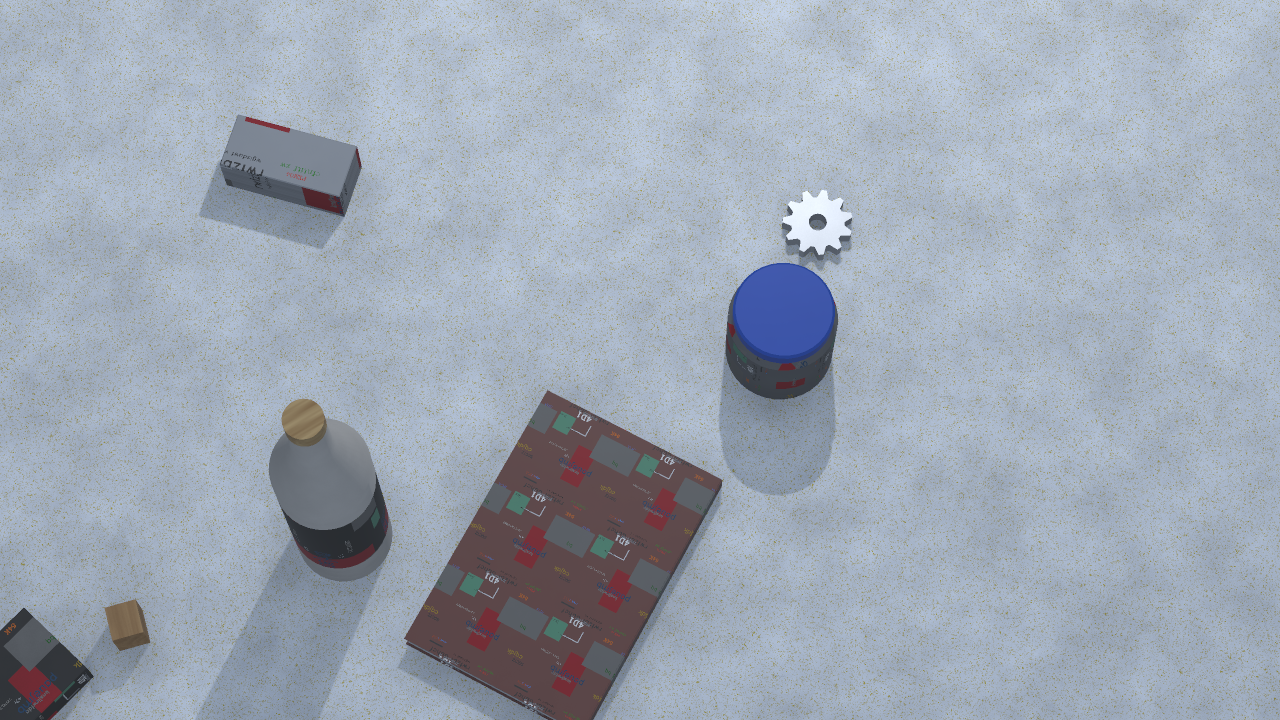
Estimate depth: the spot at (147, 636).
about 228 cm
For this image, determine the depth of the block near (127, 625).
about 226 cm
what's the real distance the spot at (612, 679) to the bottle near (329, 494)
about 29 cm
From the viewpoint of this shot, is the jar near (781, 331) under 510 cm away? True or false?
true
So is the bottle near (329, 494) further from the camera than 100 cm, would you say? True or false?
true
